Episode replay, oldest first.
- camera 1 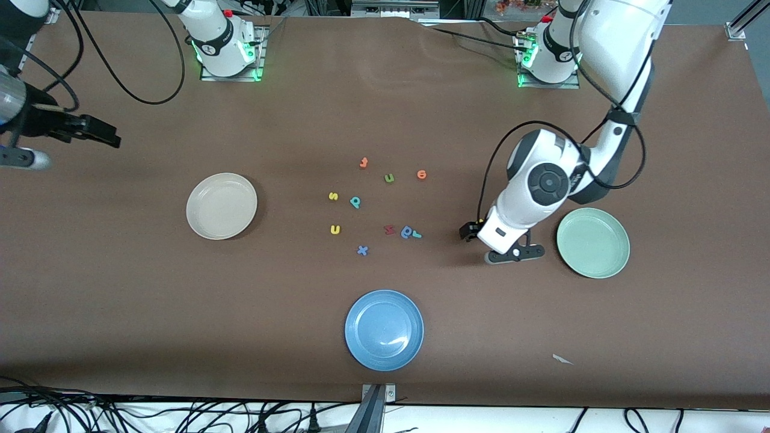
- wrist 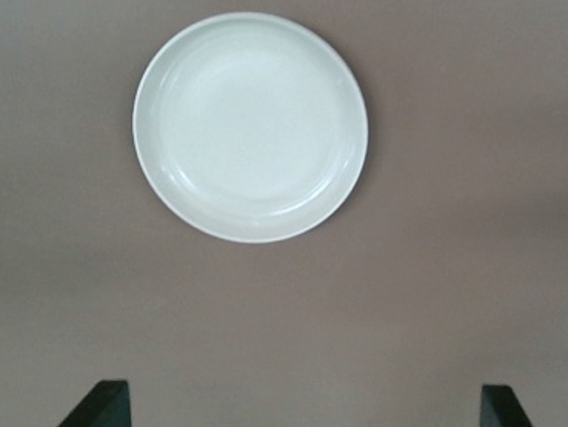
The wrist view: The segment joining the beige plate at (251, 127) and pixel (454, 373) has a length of 12.6in.
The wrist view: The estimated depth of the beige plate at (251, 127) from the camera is 20.6in.
